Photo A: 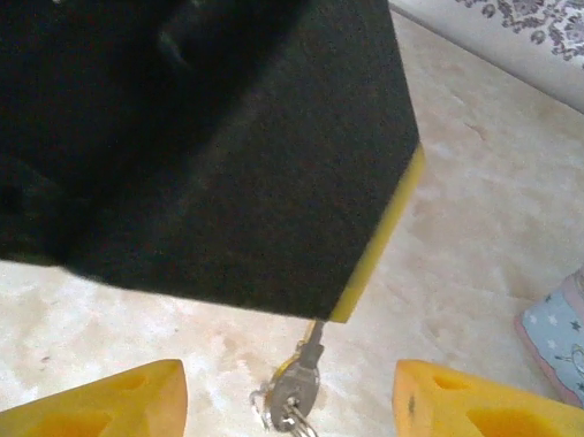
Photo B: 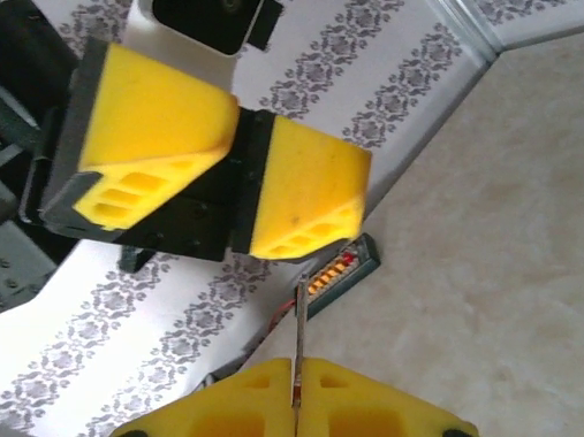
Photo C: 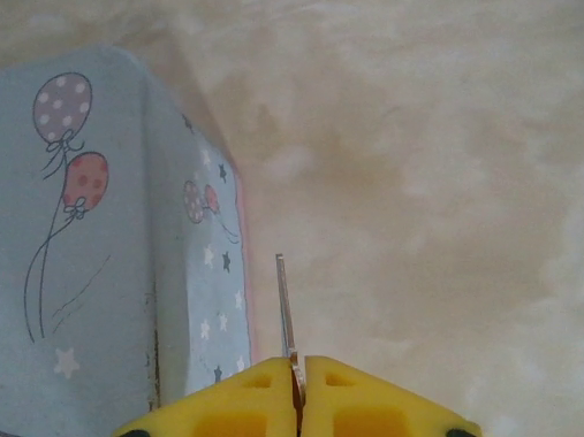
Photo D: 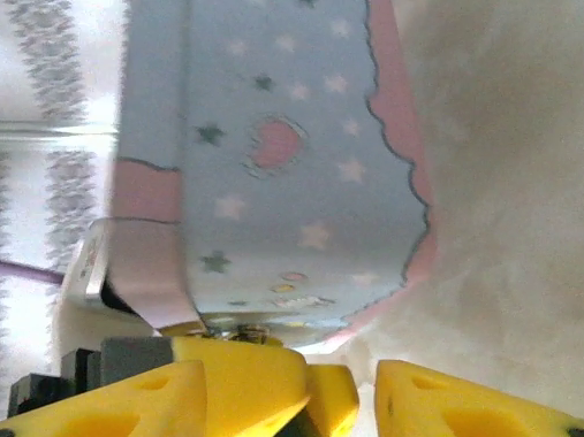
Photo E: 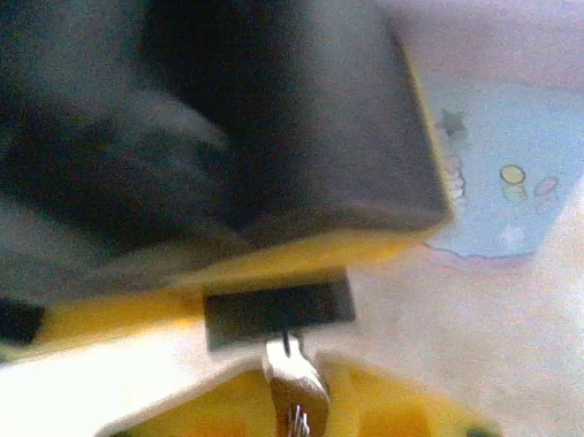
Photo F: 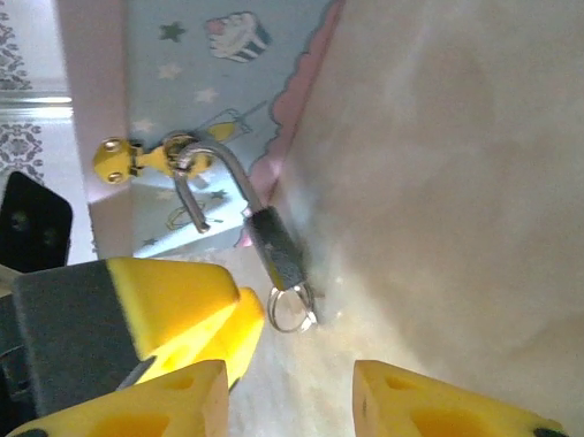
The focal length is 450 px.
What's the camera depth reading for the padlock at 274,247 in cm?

16.1

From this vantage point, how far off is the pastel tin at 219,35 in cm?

12.6

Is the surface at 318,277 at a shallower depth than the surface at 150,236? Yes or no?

yes

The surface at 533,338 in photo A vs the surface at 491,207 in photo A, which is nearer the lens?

surface at 533,338 in photo A

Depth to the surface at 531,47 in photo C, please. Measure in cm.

16.0

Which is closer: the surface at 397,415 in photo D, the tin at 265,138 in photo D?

surface at 397,415 in photo D

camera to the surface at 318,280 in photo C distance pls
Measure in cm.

15.8

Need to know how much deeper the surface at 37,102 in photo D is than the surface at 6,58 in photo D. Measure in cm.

11.4

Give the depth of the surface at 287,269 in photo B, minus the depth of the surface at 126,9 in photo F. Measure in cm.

65.5

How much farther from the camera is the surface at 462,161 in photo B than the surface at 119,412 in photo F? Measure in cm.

54.3

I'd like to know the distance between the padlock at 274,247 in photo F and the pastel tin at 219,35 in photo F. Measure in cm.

7.3

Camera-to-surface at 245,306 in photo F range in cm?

17.7

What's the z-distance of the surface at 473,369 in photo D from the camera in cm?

16.9

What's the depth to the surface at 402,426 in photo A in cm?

9.1

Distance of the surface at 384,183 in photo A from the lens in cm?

7.2

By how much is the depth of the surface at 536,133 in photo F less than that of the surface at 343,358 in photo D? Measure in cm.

19.7

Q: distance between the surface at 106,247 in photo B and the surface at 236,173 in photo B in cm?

55.2

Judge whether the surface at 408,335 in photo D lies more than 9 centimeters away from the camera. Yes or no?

yes

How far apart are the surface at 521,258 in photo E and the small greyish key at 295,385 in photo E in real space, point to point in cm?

14.6

